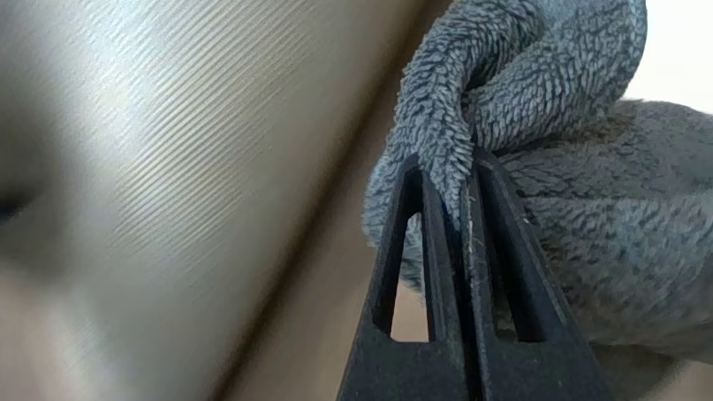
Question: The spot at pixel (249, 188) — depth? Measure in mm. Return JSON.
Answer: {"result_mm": 302}

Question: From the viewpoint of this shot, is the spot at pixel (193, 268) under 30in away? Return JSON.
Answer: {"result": true}

